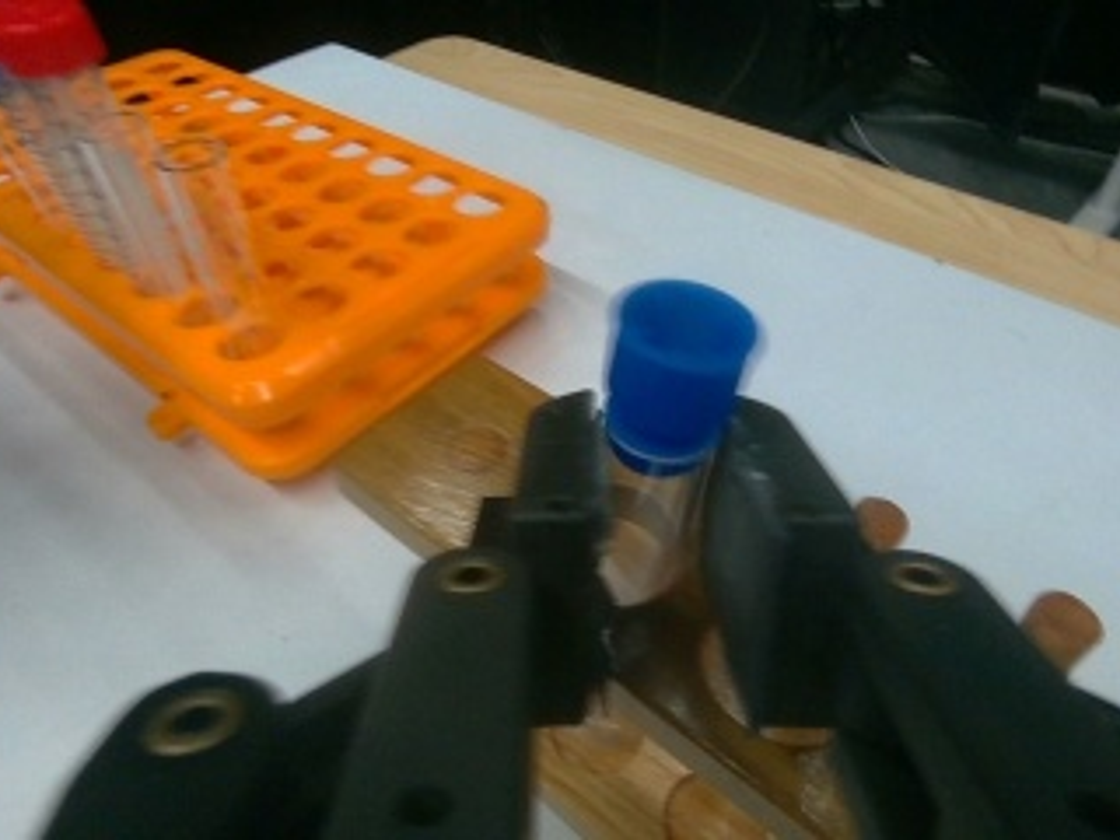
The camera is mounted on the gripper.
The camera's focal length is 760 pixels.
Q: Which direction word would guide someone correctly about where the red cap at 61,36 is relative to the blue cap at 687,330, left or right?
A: left
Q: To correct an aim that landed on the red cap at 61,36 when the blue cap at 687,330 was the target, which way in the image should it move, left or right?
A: right
